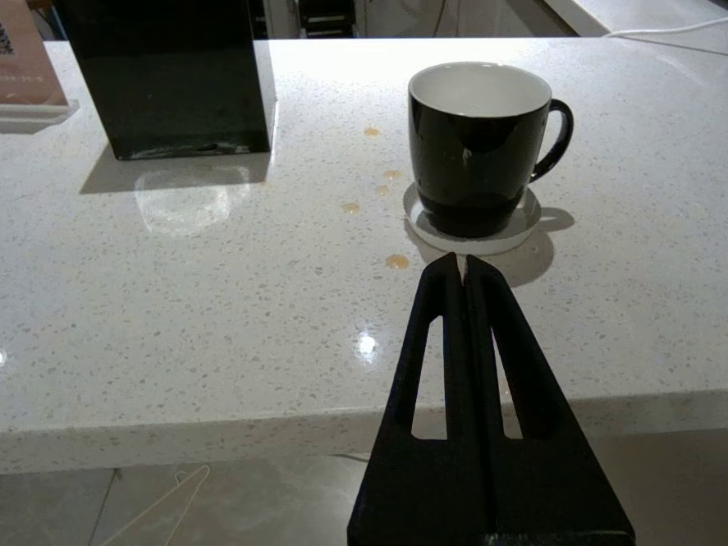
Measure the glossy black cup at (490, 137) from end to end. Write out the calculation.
Actual size ≈ 12.3 cm
Endpoints: (490, 63), (490, 234)
Apparent size = 234 − 63 = 171 px
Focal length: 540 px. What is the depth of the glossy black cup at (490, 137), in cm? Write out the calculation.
Depth = focal length × actual size ÷ apparent size = 540 × 12.3 ÷ 171 = 38.8 cm
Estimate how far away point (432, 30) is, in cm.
170.5
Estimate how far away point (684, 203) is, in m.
0.433
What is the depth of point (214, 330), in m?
0.320
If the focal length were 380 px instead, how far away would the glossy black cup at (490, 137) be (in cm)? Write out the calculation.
Depth = focal length × actual size ÷ apparent size = 380 × 12.3 ÷ 171 = 27.3 cm
